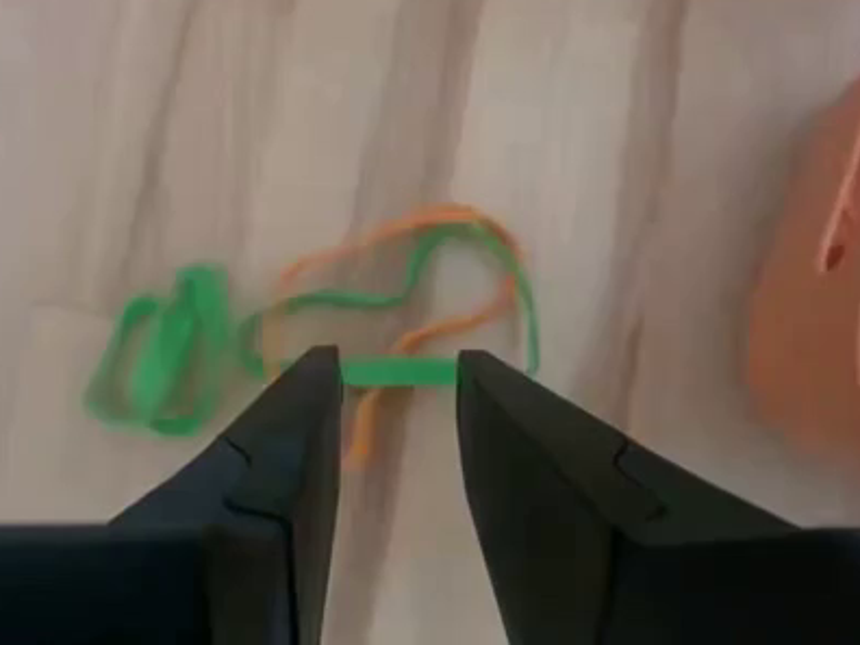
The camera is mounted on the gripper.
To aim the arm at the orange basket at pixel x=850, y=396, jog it 71 mm right and 4 mm down.
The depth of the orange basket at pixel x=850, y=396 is 110 mm.
